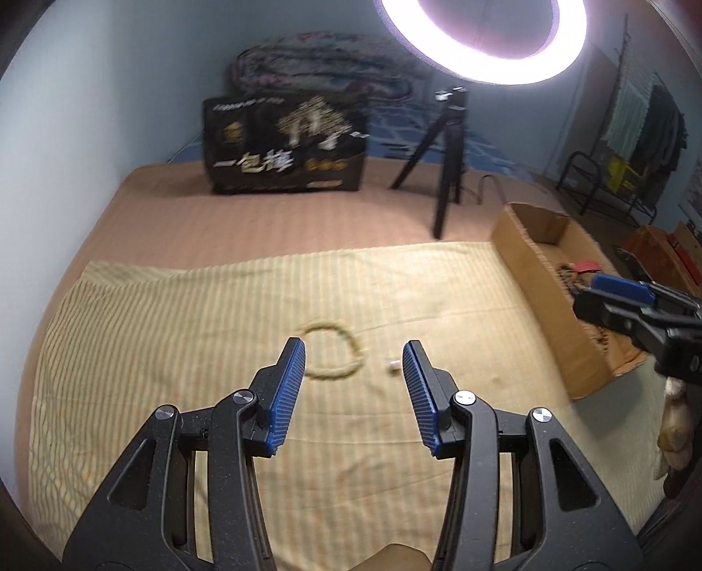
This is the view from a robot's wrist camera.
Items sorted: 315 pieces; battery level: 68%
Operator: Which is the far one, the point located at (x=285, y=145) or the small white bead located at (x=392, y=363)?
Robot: The farther one is the point located at (x=285, y=145).
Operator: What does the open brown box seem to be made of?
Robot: Cardboard
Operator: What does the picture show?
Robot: A robotic gripper is held open above a striped cloth with a pale ring-shaped item and a small whitish object on it.
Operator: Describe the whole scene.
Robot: A gripper with blue ribbed pads reaches over a striped yellowish cloth holding a pale ring-shaped item and a small whitish object. An open brown box sits to the right, with part of another gripper near it. Behind are a black printed box, a black tripod and a glowing ring light.
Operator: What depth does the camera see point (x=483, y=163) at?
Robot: About 62.1 centimeters from the camera.
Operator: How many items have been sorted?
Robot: 315 pieces have been sorted.
